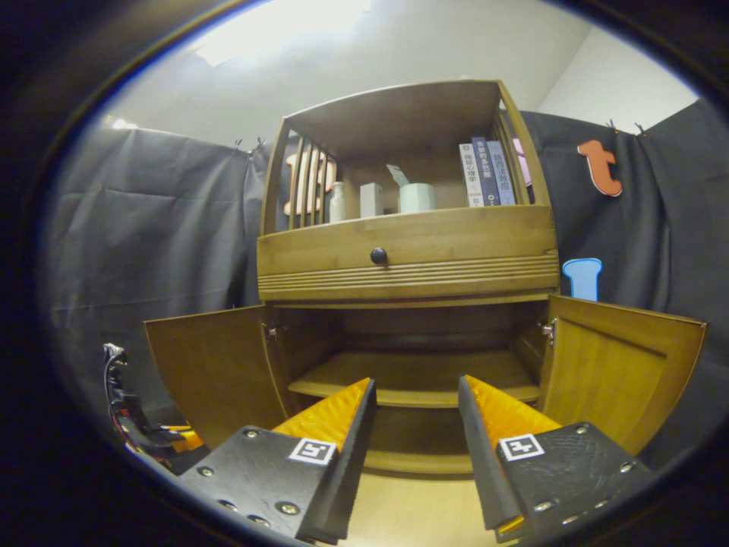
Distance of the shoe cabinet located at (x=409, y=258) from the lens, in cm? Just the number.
36.6
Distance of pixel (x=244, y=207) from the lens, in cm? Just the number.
93.2
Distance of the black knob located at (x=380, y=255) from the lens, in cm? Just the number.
37.2
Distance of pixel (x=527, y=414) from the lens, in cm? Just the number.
7.5
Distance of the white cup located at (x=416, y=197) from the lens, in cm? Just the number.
49.5
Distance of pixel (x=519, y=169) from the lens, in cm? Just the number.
40.3
